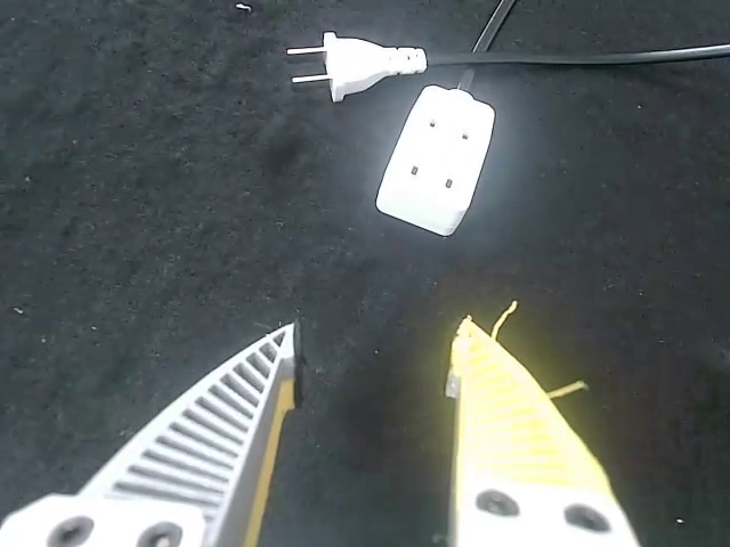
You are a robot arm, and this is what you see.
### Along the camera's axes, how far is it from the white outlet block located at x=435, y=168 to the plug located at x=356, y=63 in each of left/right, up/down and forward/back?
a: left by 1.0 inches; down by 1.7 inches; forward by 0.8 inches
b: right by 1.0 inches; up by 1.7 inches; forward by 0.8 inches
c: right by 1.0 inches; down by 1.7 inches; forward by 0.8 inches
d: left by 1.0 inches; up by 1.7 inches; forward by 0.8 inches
d

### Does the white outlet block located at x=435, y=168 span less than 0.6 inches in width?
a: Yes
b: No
b

